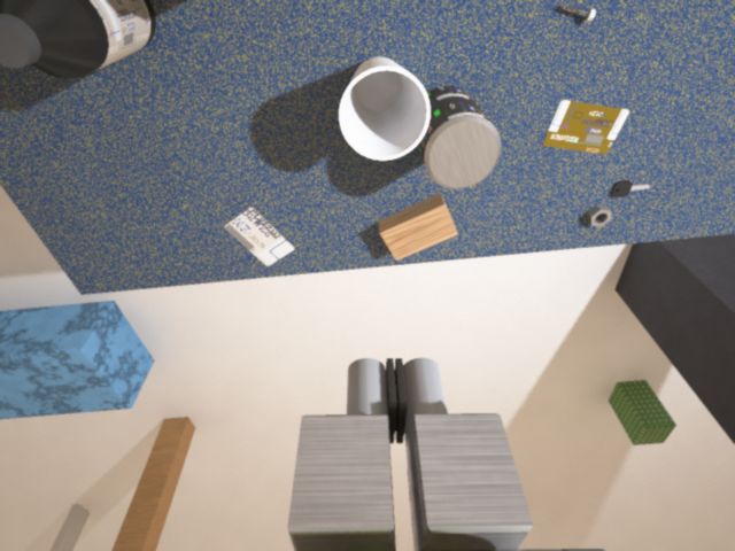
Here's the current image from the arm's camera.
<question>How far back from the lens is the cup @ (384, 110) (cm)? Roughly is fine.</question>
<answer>Roughly 46 cm</answer>
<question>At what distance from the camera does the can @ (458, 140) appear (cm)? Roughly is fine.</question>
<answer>Roughly 38 cm</answer>
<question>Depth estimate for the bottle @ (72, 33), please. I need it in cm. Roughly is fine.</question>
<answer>Roughly 29 cm</answer>
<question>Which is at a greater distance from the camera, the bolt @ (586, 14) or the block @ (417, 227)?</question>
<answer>The block</answer>
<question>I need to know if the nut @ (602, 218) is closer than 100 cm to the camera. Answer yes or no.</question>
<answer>Yes</answer>
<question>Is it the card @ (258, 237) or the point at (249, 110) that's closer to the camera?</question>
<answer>The point at (249, 110)</answer>
